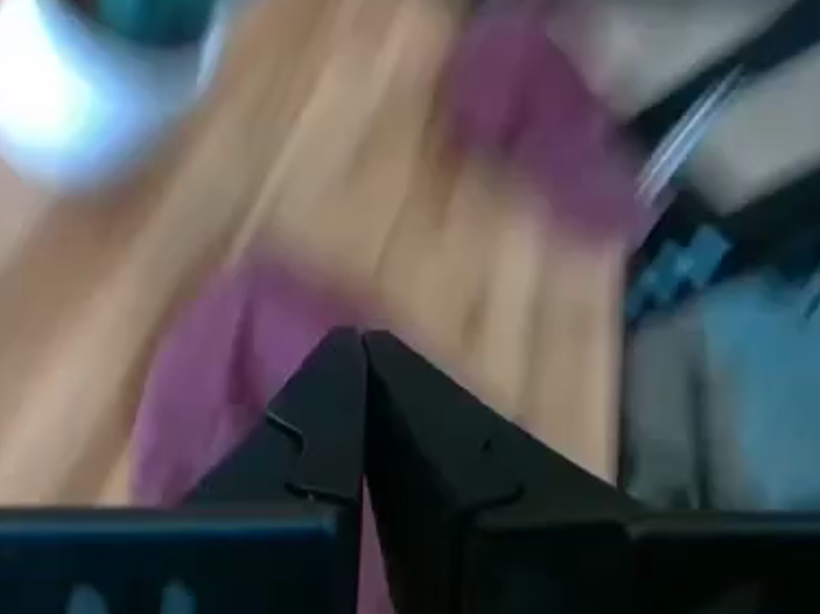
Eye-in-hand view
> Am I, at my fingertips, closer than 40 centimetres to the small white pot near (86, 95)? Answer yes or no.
Yes
